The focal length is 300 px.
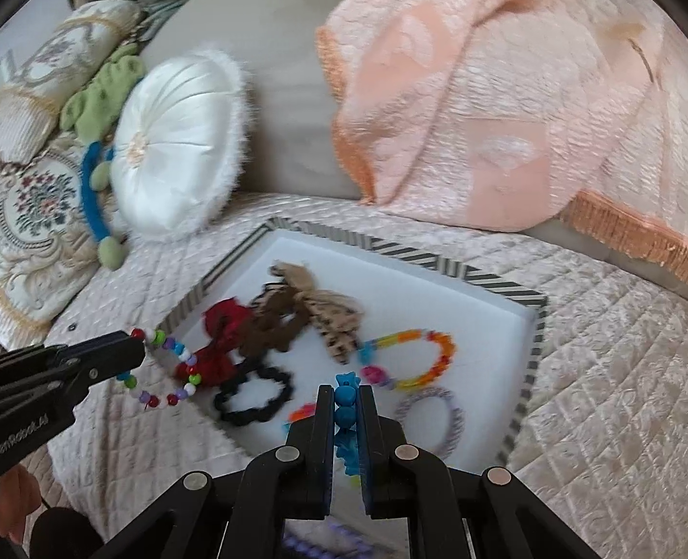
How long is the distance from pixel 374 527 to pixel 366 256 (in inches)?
10.12

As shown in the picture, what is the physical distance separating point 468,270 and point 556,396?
0.138m

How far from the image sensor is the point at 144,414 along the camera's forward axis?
23.8 centimetres

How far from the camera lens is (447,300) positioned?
10.73 inches

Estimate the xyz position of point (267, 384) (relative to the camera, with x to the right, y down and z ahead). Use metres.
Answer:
(-0.067, 0.090, 0.241)

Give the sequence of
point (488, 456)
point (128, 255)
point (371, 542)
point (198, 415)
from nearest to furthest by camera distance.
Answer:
point (371, 542)
point (488, 456)
point (198, 415)
point (128, 255)

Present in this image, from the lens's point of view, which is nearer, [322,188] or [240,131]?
[240,131]

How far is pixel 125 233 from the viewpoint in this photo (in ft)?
1.767

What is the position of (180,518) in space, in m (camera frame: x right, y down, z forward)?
(-0.038, 0.053, 0.043)

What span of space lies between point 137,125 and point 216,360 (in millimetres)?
478

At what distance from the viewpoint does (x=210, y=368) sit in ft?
0.808

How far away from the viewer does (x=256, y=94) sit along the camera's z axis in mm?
416

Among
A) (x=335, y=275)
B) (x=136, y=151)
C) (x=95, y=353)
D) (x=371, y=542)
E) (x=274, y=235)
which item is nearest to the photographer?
(x=95, y=353)

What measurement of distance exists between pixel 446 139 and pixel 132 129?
0.543 meters

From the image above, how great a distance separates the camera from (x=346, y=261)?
0.335 m

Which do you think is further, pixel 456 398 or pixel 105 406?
pixel 105 406

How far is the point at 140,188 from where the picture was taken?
0.420m

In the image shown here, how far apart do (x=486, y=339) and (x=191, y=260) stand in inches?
16.09

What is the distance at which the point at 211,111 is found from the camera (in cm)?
37.0

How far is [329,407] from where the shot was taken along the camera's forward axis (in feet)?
0.322

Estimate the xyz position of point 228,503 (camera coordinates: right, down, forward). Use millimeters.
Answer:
(-30, 57, 57)

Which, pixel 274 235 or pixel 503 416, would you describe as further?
pixel 274 235

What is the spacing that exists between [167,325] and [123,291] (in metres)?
0.225
